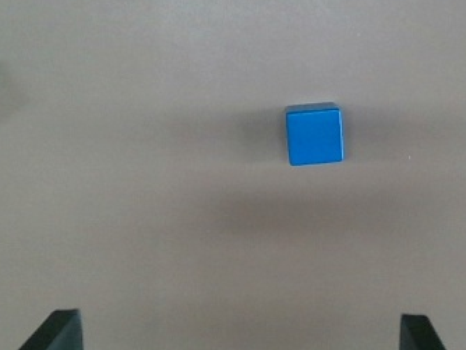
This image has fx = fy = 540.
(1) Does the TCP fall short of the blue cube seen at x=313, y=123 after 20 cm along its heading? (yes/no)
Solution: Yes.
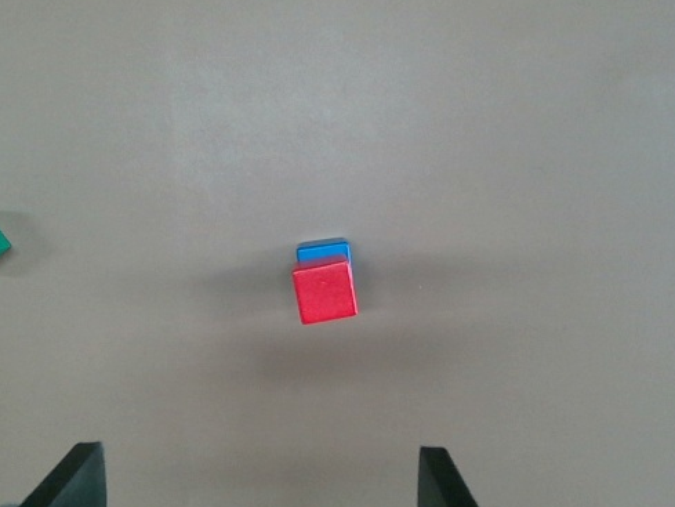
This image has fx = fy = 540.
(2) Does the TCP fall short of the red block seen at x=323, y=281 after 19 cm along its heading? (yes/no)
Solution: Yes.
